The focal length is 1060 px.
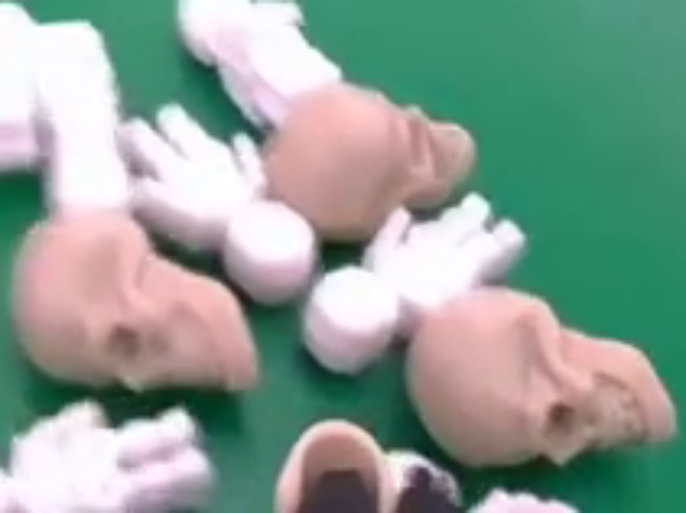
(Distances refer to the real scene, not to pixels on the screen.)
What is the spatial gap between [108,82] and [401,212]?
0.162ft

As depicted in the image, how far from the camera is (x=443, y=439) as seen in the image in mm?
133

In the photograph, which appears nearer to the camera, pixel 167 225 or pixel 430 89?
pixel 167 225

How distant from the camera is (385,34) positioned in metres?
0.19

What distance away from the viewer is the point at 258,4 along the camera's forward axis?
178mm

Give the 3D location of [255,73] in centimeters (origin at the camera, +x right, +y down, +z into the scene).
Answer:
(-1.4, -2.8, 16.7)

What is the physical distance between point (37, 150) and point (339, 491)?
8.0 centimetres

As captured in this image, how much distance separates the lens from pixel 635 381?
133 millimetres

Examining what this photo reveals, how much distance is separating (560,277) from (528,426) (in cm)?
3.6

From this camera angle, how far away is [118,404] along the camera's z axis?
135 mm

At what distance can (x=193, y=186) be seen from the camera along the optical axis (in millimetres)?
151

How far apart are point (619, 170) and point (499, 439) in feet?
0.21

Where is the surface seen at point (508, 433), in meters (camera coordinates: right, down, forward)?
(0.020, 0.022, 0.129)

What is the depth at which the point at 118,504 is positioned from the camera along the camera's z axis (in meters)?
0.12

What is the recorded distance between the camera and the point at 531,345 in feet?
0.43

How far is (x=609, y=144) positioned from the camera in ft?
0.58

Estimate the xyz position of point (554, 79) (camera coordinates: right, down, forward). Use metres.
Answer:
(0.036, -0.030, 0.188)

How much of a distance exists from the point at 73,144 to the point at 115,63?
31 millimetres

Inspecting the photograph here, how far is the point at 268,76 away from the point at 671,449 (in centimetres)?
8.1
